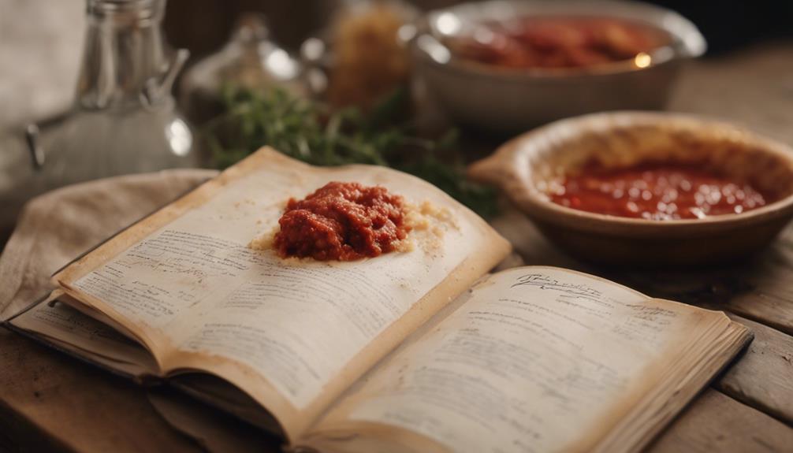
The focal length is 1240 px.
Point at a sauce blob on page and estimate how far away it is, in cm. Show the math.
Location: (343, 222)
Opposite edges: (276, 234), (404, 214)
Apparent size = sqrt((404 - 276)^2 + (234 - 214)^2) = 130 px
Physical size ≈ 6.0 cm
Depth = focal length * physical size / apparent size = 1240 * 6.0 / 130 = 57.2 cm
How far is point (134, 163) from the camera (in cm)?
69.4
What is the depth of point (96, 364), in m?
0.55
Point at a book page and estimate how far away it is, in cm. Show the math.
Location: (277, 293)
Opposite edges: (75, 296), (506, 252)
Apparent size = sqrt((506 - 75)^2 + (296 - 252)^2) = 433 px
Physical size ≈ 19.4 cm
Depth = focal length * physical size / apparent size = 1240 * 19.4 / 433 = 55.6 cm
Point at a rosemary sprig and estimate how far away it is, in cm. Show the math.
Location: (339, 140)
Opposite edges: (217, 116), (493, 192)
Apparent size = sqrt((493 - 217)^2 + (192 - 116)^2) = 286 px
Physical size ≈ 17.1 cm
Depth = focal length * physical size / apparent size = 1240 * 17.1 / 286 = 74.1 cm
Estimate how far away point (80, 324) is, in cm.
56.6
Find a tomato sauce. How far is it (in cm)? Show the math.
Location: (657, 191)
Opposite edges: (553, 190), (768, 196)
Apparent size = sqrt((768 - 553)^2 + (196 - 190)^2) = 215 px
Physical size ≈ 11.5 cm
Depth = focal length * physical size / apparent size = 1240 * 11.5 / 215 = 66.3 cm
